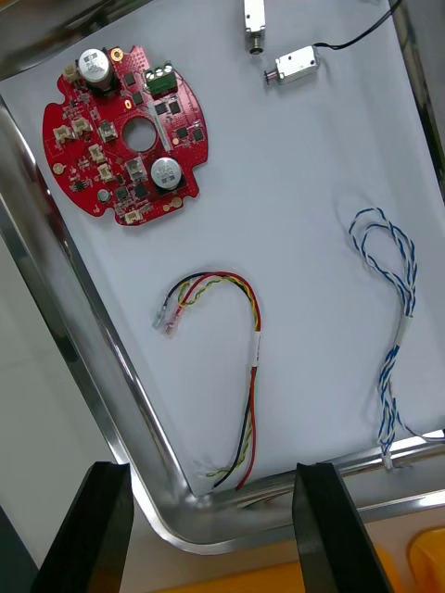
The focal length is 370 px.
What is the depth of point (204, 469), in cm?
26.1
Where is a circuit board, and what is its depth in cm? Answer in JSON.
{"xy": [85, 145], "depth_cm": 20.2}
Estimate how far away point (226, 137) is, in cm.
20.5
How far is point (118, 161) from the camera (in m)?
0.20
